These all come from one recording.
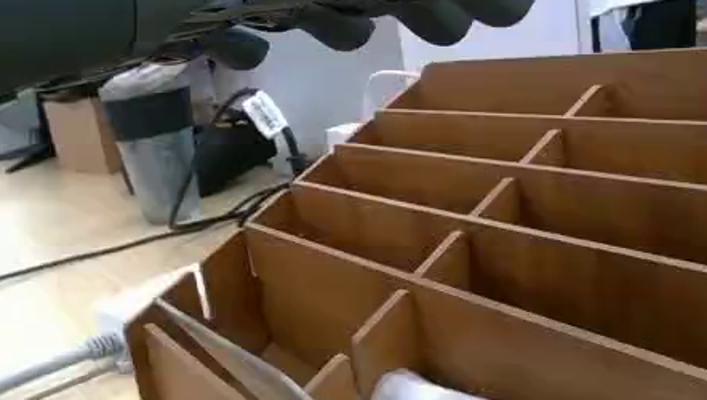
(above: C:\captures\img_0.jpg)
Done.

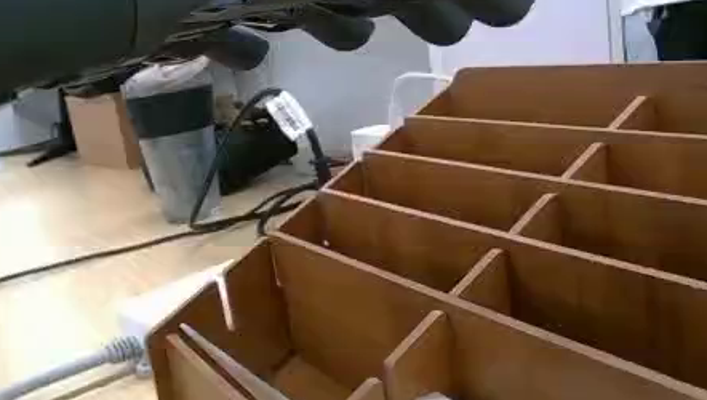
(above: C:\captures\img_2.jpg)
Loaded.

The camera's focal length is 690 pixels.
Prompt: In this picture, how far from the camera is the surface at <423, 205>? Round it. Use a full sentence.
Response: The camera is separated from the surface at <423, 205> by 23 centimeters.

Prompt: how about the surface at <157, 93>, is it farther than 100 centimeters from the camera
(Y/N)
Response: N

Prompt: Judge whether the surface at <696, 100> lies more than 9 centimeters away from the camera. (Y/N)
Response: Y

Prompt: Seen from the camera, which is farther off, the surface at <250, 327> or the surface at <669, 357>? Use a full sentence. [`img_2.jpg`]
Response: Depth comparison of the surface at <250, 327> and the surface at <669, 357>: the farther is the surface at <250, 327>.

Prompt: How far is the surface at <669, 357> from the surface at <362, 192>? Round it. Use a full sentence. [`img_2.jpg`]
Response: The estimated distance from the surface at <362, 192> to the surface at <669, 357> is 13 centimeters.

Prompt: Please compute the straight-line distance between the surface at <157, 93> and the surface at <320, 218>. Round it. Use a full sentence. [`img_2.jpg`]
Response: The straight-line distance between the surface at <157, 93> and the surface at <320, 218> is 44 centimeters.

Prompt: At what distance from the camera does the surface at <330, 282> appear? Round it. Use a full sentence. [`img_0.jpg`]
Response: Relative to the camera, the surface at <330, 282> sits at a depth of 21 centimeters.

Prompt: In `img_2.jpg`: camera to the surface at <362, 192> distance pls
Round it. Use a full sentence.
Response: The surface at <362, 192> lies at roughly 25 centimeters from the camera.

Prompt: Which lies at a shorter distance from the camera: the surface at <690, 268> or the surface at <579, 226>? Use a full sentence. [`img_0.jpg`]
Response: Of the surface at <690, 268> and the surface at <579, 226>, the one in front from the camera's view is the surface at <690, 268>.

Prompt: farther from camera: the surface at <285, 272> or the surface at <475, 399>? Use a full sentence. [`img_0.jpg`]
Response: Comparing how far the surface at <285, 272> and the surface at <475, 399> are from the camera, the farther is the surface at <285, 272>.

